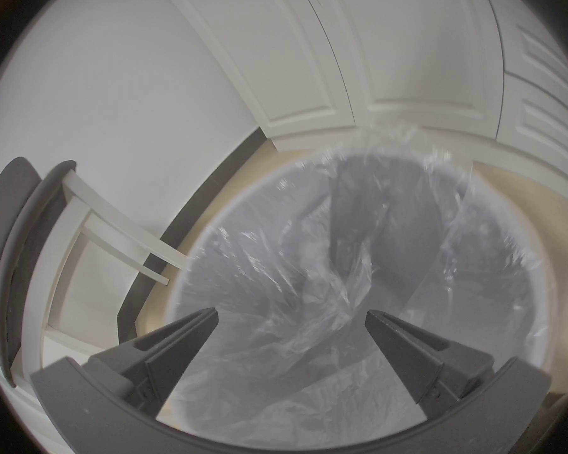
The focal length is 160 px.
closer to camera (the point at (306, 176) vs the point at (305, 123))	the point at (306, 176)
extra depth of the point at (288, 88) over the point at (273, 235)	27.3 centimeters
the point at (161, 294) depth	54.6 centimeters
the point at (201, 159) camera depth	67.9 centimeters
sensor-to-point at (299, 221) distance	15.5 centimeters
line length the point at (201, 159) to the point at (299, 221)	72.7 centimeters
